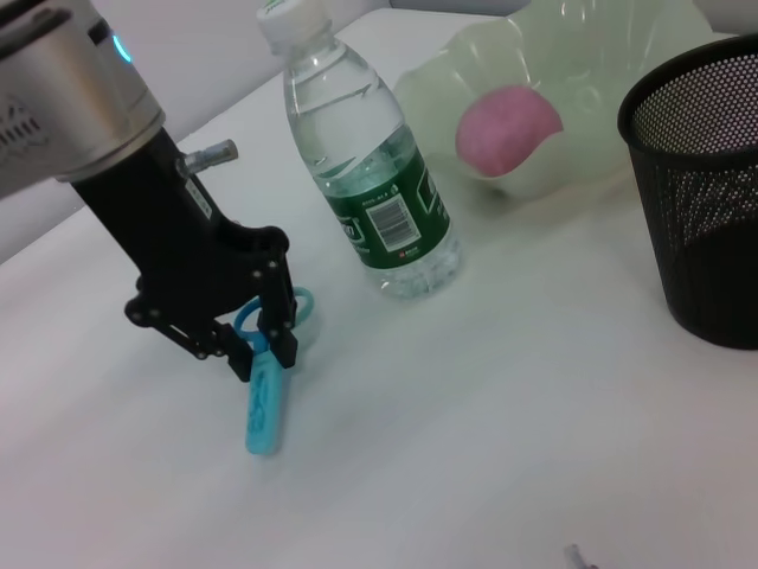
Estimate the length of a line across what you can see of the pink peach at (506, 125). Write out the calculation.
True size ≈ 5.9 cm
Endpoints: (465, 160), (541, 96)
Size in pixels = √((541 - 465)² + (160 - 96)²) = 99 px
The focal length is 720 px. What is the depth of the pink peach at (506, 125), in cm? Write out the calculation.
Distance from the camera = focal length × true size / size in pixels = 720 × 5.9 / 99 = 42.9 cm
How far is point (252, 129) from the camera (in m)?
0.75
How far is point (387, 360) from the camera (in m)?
0.40
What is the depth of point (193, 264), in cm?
34.4
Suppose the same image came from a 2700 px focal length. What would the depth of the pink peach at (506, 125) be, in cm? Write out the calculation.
Distance from the camera = focal length × true size / size in pixels = 2700 × 5.9 / 99 = 160.9 cm
